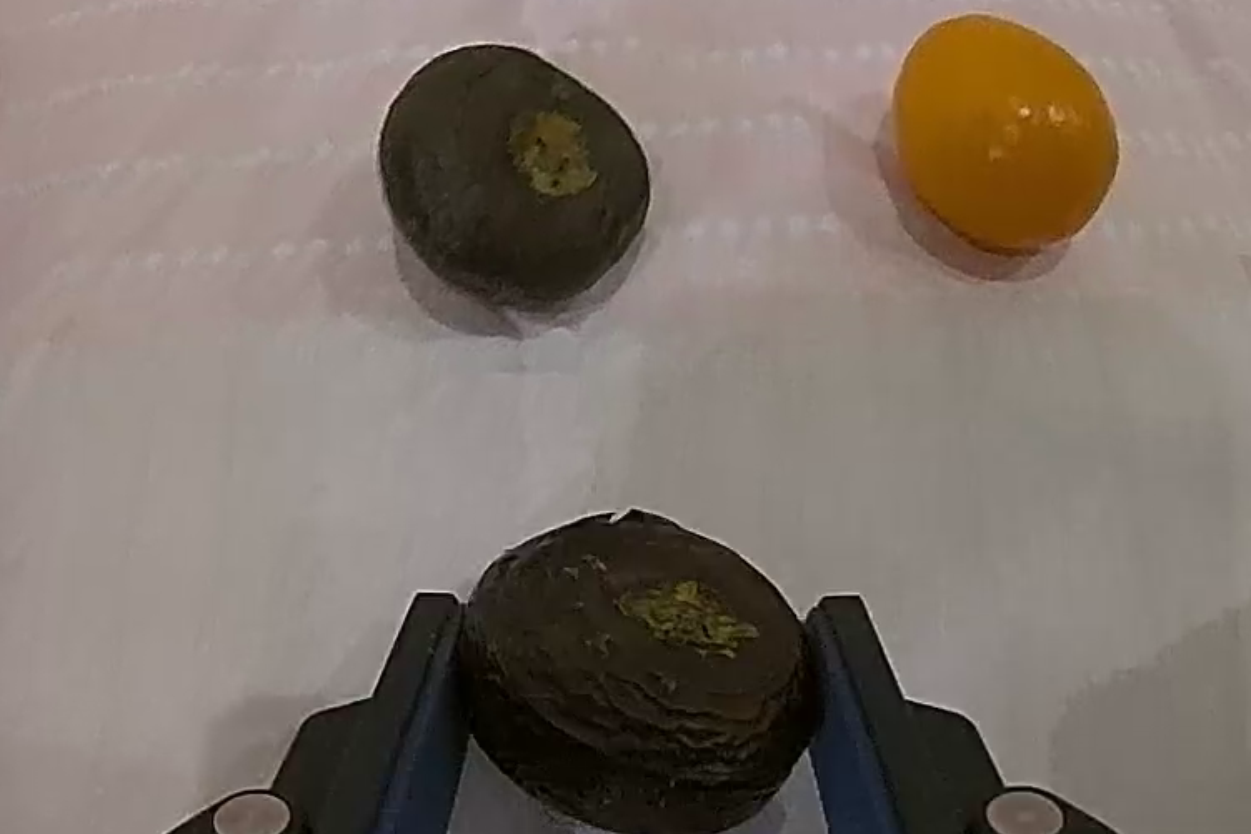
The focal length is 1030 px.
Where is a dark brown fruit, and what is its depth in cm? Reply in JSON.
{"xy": [642, 683], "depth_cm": 9.9}
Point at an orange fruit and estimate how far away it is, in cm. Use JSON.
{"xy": [1001, 127], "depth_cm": 14.5}
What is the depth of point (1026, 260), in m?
0.166
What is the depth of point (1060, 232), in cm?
15.6
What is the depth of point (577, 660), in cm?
10.0
